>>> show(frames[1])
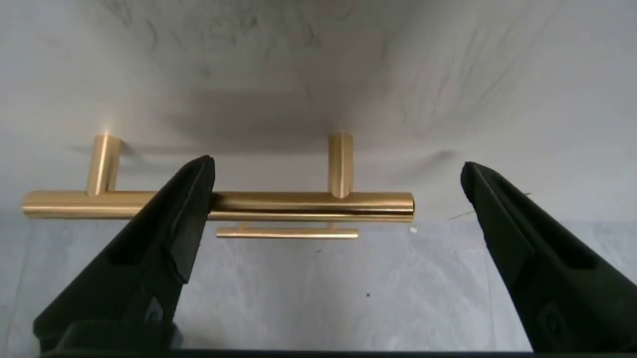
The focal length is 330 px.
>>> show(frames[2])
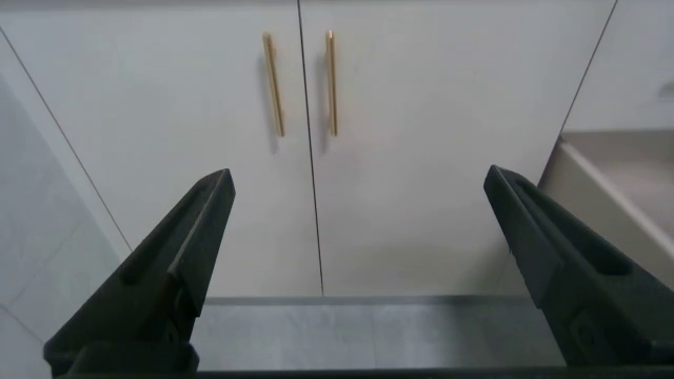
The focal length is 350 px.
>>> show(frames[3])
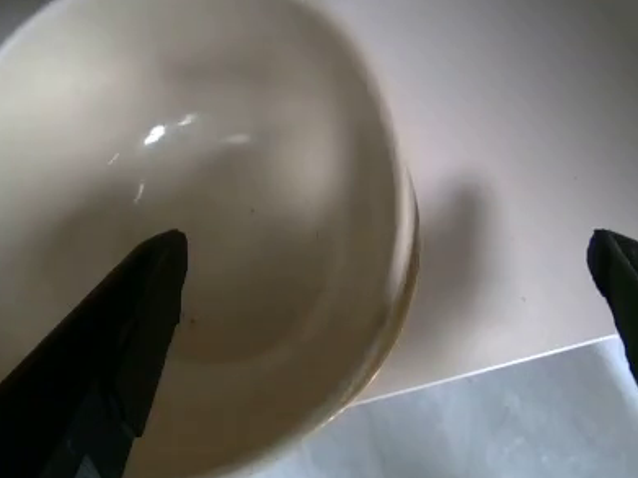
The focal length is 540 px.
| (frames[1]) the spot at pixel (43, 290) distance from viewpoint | 0.53 meters |
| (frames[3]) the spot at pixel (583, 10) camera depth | 0.21 meters |
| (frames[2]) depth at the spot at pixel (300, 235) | 0.66 meters |
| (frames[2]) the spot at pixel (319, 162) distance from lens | 0.56 meters |
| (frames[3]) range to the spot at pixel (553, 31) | 0.21 meters |
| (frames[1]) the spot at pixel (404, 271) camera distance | 0.50 meters |
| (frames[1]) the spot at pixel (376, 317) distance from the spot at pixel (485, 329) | 0.16 meters |
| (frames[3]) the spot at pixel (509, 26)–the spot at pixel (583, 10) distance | 0.03 meters |
